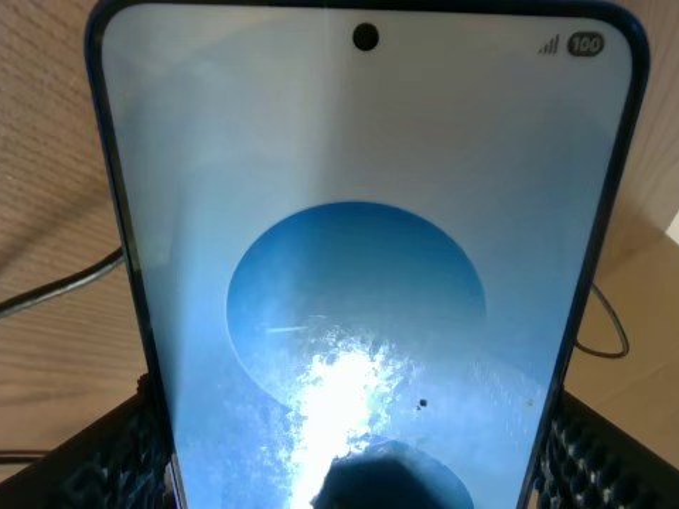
**Question:** How far am I from the phone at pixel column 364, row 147, measured at the fingertips in m? A rough figure will do.
**Answer:** 0.06 m

